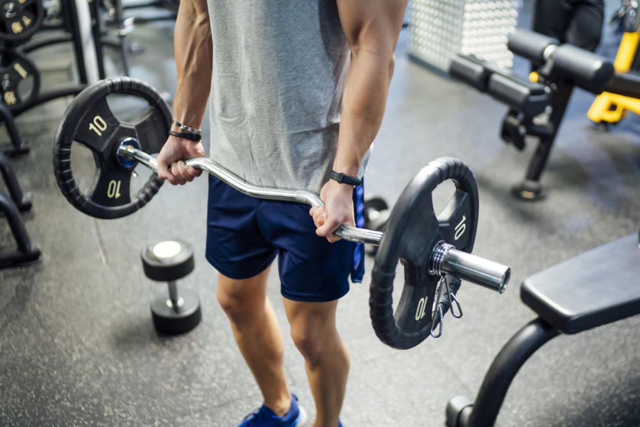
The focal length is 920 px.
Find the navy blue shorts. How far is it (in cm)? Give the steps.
Location: (283, 238)
Opposite edges: (207, 216), (362, 275)
Apparent size = √((362 - 207)² + (275 - 216)²) = 166 px
Actual size ≈ 36.8 cm
Depth = focal length × actual size / apparent size = 920 × 36.8 / 166 = 204.0 cm
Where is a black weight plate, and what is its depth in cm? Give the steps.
Location: (418, 251)
Opposite edges: (386, 343), (454, 159)
Apparent size = √((454 - 386)² + (343 - 159)²) = 196 px
Actual size ≈ 37.6 cm
Depth = focal length × actual size / apparent size = 920 × 37.6 / 196 = 176.5 cm
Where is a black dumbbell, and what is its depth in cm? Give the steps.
Location: (169, 272)
Opposite edges: (164, 240), (179, 332)
Apparent size = √((179 - 164)² + (332 - 240)²) = 93 px
Actual size ≈ 28.4 cm
Depth = focal length × actual size / apparent size = 920 × 28.4 / 93 = 280.9 cm
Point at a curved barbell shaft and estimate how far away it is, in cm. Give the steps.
Location: (348, 232)
Opposite edges: (124, 143), (508, 280)
Apparent size = √((508 - 124)² + (280 - 143)²) = 408 px
Actual size ≈ 79.7 cm
Depth = focal length × actual size / apparent size = 920 × 79.7 / 408 = 179.7 cm
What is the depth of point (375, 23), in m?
1.783
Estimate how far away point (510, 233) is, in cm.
345.0
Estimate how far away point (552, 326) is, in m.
2.330
